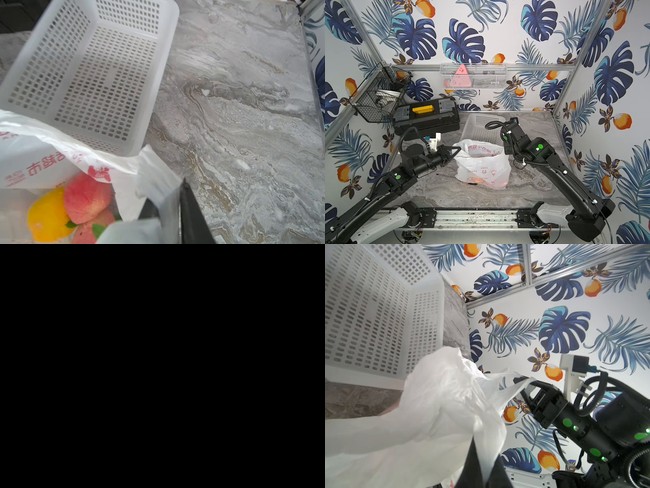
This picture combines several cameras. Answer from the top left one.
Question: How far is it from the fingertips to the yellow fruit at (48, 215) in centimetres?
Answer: around 24.4 cm

